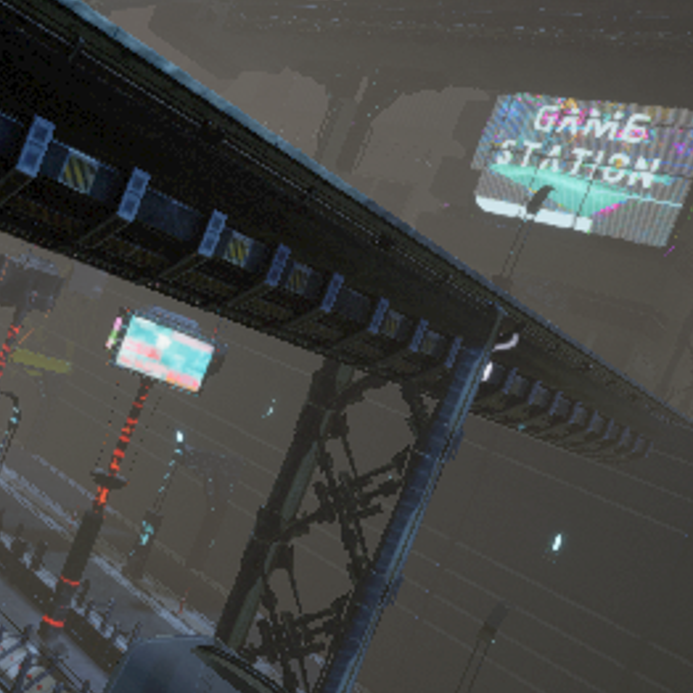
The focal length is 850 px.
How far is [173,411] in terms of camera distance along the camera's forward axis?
3655 cm

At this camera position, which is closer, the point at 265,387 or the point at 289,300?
the point at 289,300

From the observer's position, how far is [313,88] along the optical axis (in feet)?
185

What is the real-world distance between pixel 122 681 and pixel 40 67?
32.8 feet

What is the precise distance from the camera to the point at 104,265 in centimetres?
1016

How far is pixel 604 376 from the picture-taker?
23371 millimetres

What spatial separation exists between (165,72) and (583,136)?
36644 millimetres

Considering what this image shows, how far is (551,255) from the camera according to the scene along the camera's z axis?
41.5 metres

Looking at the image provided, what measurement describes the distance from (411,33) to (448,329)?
77.9 ft

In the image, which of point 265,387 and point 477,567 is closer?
point 477,567

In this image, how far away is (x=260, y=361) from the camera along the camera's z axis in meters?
34.8

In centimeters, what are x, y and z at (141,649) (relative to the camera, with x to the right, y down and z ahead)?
(-337, 490, 1333)

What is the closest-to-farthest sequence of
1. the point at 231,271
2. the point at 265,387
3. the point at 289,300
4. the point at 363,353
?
the point at 231,271
the point at 289,300
the point at 363,353
the point at 265,387

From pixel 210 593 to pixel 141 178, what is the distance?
85.5ft

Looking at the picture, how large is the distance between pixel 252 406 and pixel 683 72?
19.1 metres

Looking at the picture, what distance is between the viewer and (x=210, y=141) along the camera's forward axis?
9.20 metres

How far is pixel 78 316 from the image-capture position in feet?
136

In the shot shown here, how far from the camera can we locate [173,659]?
14113mm

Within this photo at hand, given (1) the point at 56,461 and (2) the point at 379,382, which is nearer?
(2) the point at 379,382

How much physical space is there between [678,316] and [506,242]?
7.86 meters

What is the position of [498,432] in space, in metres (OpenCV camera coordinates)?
(4.59, 2.81, 29.75)

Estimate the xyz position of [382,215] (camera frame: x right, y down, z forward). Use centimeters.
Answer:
(34, -170, 1131)

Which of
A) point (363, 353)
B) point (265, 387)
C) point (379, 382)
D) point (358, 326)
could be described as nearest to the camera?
point (358, 326)
